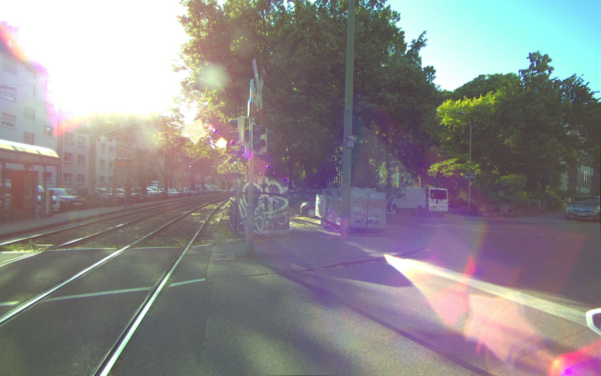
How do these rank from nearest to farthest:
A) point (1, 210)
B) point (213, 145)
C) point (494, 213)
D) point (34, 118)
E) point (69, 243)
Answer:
point (69, 243) < point (1, 210) < point (494, 213) < point (34, 118) < point (213, 145)

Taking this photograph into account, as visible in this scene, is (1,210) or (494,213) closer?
(1,210)

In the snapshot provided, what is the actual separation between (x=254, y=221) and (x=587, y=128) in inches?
1275

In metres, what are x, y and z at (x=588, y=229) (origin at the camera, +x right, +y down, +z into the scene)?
(12.20, 1.60, 13.14)

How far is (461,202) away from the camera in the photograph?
76.1ft

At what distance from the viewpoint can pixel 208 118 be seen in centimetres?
2565

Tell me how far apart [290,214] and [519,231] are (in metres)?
9.71

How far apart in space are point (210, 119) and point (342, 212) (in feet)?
62.2

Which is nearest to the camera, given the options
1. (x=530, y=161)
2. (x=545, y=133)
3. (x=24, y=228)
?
(x=24, y=228)

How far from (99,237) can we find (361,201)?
821 centimetres

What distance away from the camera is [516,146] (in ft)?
87.3

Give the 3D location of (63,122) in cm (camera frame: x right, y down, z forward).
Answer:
(-3266, -889, 4197)

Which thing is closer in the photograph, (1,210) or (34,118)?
(1,210)

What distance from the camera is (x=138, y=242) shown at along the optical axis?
801 centimetres

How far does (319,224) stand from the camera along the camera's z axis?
40.4 feet

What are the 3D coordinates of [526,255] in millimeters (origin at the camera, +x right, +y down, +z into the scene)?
(5254, 1468, 7225)

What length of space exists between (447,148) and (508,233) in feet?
114

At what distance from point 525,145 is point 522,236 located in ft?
72.2

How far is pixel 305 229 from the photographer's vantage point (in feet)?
34.7

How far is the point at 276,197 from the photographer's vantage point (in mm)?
9785

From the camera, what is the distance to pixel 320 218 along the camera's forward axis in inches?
529

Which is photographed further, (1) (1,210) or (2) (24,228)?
(1) (1,210)

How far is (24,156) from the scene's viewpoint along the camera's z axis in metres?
11.8
